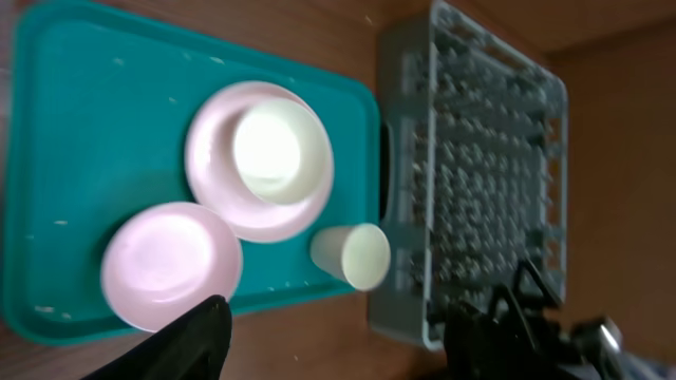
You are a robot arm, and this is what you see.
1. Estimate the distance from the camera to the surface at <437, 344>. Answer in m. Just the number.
0.480
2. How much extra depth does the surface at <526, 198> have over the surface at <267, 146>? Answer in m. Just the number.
0.327
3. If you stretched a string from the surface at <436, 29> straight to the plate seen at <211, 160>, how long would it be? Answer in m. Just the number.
0.378
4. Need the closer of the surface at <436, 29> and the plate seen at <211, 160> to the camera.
plate seen at <211, 160>
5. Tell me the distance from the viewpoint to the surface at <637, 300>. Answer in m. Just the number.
0.779
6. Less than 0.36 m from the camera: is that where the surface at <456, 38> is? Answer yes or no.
No
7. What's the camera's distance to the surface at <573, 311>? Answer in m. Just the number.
0.869
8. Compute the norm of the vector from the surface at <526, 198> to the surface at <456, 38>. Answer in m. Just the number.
0.397
